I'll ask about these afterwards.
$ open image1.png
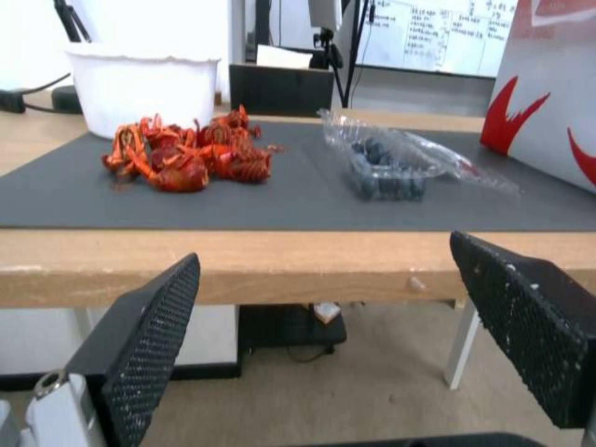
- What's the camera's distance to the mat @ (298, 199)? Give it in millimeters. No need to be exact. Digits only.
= 312
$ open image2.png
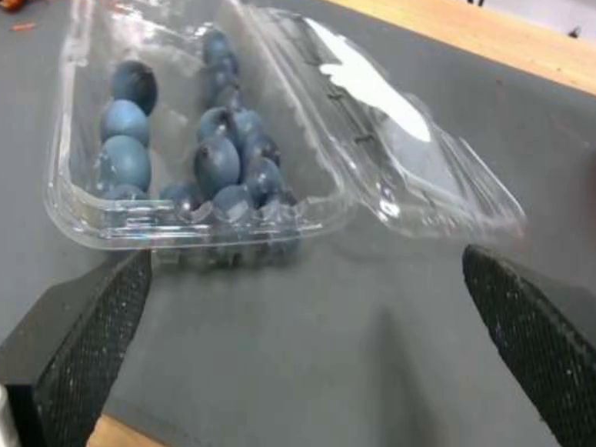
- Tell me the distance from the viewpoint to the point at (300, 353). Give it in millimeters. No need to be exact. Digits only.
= 129
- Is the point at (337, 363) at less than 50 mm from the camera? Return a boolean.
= False
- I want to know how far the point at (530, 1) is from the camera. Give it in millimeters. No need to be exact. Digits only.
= 2374
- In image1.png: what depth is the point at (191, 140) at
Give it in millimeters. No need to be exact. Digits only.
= 376
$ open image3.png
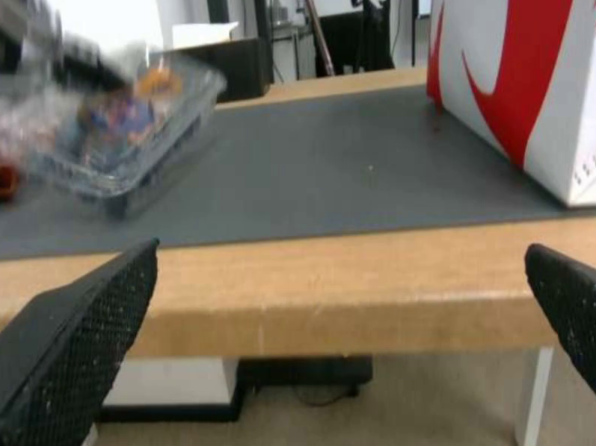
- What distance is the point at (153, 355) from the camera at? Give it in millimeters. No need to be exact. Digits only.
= 178
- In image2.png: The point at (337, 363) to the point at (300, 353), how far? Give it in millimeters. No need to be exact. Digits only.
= 13
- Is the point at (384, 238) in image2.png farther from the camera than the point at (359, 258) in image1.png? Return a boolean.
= False
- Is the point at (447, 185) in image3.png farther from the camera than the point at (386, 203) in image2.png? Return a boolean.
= True
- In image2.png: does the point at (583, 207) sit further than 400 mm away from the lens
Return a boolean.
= False
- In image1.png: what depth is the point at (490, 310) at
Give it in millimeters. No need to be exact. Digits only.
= 96
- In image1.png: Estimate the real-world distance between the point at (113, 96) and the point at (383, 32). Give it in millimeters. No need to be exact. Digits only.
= 2571
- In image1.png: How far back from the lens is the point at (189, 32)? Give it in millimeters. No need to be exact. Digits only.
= 716
